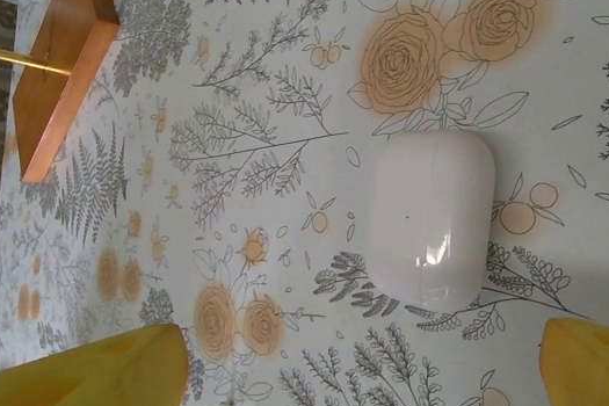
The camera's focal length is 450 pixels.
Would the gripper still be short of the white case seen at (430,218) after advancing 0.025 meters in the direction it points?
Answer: yes
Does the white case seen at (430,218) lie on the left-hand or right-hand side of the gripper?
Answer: right
